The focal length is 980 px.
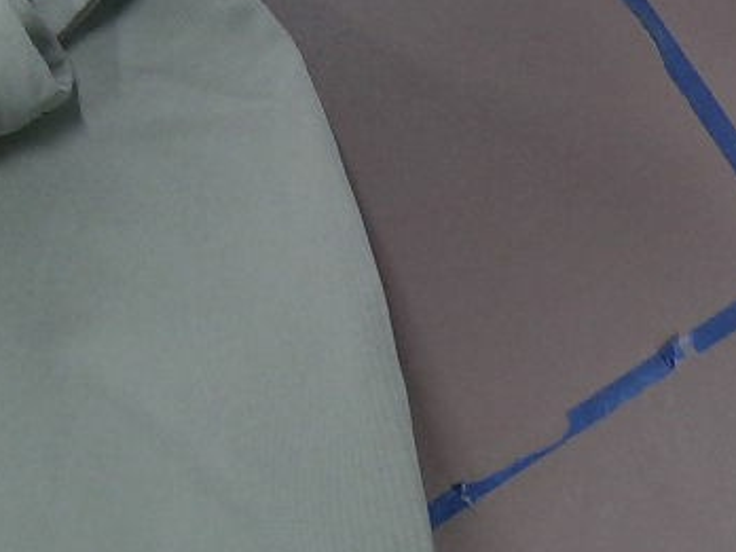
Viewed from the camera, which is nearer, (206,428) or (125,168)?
(206,428)

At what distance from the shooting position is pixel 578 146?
417mm

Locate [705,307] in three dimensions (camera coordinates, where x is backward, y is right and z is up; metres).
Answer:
(-0.404, 0.141, -0.013)

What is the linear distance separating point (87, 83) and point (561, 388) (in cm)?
24.5

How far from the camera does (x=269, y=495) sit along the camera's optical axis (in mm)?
365

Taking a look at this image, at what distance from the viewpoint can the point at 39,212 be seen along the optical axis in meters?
0.43

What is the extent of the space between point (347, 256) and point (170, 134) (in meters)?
0.10

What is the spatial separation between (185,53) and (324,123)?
7.1cm

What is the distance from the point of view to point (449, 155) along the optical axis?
42.1cm

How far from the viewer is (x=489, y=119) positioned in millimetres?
422

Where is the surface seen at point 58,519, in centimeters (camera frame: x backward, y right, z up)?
(-40.7, -12.8, -10.1)

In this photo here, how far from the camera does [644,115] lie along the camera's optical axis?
1.365ft

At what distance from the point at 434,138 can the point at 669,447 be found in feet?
0.54

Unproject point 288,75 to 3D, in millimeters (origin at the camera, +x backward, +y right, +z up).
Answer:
(-429, -34, 87)

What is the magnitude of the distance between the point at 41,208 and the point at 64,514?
0.431 feet

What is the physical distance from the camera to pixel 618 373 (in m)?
0.40

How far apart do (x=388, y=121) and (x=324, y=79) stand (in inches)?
1.33

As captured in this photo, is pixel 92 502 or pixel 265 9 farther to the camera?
pixel 265 9

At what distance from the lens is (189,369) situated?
0.41 meters

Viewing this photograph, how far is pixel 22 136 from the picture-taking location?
434 millimetres

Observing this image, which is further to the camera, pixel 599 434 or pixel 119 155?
pixel 119 155
